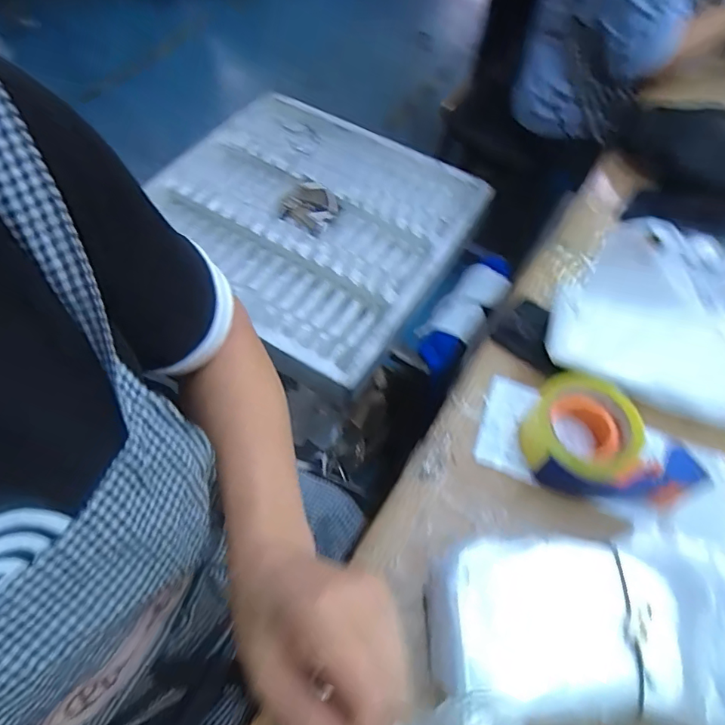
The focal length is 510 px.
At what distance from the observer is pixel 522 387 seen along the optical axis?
22.24 inches

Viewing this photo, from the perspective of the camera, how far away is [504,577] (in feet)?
1.35

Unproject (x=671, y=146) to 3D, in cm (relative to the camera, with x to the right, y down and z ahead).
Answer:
(45.3, -31.6, 74.7)

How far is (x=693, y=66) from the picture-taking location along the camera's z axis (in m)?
0.95

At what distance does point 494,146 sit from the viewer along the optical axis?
1.23 meters

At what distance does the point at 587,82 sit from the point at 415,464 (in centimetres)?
83.7

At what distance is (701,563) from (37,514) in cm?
44.6

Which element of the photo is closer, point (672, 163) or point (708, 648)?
point (708, 648)

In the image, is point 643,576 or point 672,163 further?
point 672,163

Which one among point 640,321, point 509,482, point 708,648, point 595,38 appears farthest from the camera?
point 595,38

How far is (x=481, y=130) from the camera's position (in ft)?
3.98

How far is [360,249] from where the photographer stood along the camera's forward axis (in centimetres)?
97.3

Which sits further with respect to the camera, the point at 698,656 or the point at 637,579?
the point at 637,579

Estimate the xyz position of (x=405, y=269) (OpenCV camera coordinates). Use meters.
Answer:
(0.078, -0.167, 0.919)

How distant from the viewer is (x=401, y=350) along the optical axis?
90.4 cm

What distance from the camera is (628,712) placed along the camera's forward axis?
37.4 cm

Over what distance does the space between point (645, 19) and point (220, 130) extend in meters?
0.77

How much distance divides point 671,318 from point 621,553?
27.1cm

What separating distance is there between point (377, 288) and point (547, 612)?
0.59 m

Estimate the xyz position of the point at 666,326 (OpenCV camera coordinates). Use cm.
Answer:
(33.2, -3.9, 55.6)

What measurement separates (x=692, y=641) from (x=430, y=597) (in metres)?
0.19

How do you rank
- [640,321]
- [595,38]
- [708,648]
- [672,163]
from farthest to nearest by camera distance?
[595,38] > [672,163] > [640,321] > [708,648]

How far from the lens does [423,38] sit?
97.39 inches
